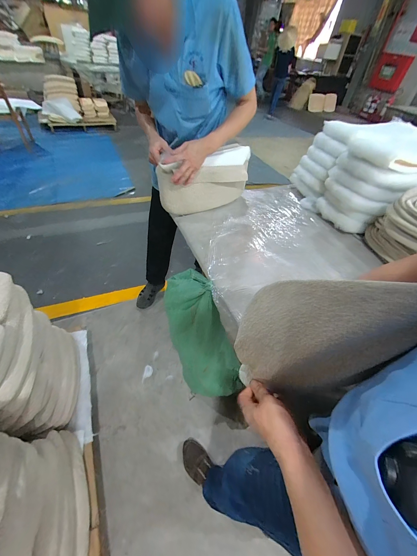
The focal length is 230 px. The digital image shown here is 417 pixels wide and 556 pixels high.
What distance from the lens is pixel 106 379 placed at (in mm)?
1220

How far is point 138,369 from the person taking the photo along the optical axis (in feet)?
4.148

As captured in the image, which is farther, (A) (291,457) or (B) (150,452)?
(B) (150,452)

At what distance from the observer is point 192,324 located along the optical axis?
869 millimetres

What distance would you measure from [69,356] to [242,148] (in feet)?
4.033

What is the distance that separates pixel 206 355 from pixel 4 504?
0.655 metres

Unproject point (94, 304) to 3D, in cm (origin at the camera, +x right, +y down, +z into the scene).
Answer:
(-75.5, 17.8, 149.9)

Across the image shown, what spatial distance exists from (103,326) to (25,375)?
2.470 feet

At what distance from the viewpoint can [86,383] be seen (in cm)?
108.8

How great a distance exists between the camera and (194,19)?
0.626 meters

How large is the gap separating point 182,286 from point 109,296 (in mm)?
887

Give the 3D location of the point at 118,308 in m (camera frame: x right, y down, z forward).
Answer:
(-0.603, 0.204, 1.510)

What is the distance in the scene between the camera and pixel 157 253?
144.2 centimetres

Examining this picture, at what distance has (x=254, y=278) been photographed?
75.0 cm

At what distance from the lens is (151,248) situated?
4.623 ft

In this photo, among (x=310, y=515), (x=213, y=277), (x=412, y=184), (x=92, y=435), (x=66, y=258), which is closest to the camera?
(x=310, y=515)

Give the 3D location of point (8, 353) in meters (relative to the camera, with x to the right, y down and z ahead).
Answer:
(-0.582, 0.220, 0.657)

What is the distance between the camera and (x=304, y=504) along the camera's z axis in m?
0.273

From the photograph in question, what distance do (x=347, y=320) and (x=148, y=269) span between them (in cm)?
132.6

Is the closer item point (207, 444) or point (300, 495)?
point (300, 495)

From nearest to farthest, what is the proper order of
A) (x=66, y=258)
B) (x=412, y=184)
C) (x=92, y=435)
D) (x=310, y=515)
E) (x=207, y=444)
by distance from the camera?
(x=310, y=515), (x=412, y=184), (x=92, y=435), (x=207, y=444), (x=66, y=258)

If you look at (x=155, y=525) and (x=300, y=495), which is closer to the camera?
(x=300, y=495)

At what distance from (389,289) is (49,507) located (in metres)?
1.025
